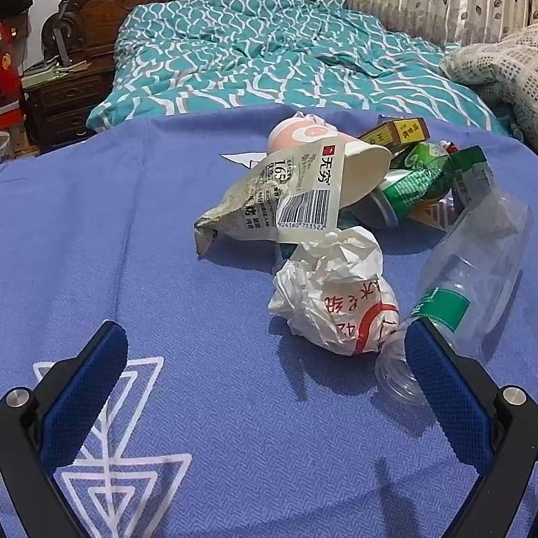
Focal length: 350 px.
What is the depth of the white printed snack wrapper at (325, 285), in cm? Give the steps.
Actual size: about 6.4 cm
Endpoints: (312, 240), (347, 355)
Size in pixels = sqrt((347 - 312)^2 + (355 - 240)^2) = 120 px
Depth = focal length * actual size / size in pixels = 350 * 6.4 / 120 = 18.7 cm
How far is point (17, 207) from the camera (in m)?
0.327
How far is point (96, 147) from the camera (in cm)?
45.4
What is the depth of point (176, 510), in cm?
12.0
